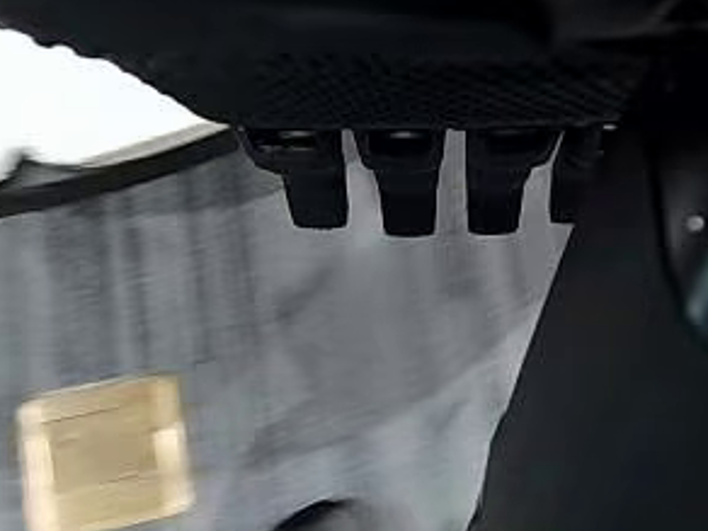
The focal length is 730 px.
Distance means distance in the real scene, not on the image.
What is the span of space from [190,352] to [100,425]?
0.307 feet

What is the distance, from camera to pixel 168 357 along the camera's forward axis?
0.657 m

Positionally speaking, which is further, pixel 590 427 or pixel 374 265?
pixel 374 265

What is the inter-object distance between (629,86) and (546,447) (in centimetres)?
3.5

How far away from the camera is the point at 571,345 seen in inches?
2.24

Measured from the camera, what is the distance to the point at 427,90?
2.90 inches

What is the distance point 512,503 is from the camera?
6.5 cm

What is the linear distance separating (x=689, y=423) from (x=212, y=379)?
0.626m

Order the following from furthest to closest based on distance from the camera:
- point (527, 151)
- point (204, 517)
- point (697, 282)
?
point (204, 517) > point (527, 151) > point (697, 282)

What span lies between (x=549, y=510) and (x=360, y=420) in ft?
1.931

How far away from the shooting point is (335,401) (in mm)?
642

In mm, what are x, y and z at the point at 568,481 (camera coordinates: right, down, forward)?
(18, 18, 57)

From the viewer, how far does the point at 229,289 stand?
672mm

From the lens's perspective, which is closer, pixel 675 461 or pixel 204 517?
pixel 675 461

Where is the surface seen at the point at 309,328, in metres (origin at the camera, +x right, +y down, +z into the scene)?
(-0.038, 0.058, 0.660)

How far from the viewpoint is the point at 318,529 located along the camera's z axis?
0.595 metres

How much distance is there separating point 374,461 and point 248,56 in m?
0.590

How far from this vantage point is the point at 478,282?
2.184 feet

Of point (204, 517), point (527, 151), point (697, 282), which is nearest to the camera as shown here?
point (697, 282)

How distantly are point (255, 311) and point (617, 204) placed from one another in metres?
0.623

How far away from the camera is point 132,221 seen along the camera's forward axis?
0.691 meters

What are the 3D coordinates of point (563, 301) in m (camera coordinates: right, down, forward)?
(0.018, 0.003, 0.060)

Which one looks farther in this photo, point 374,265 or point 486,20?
point 374,265
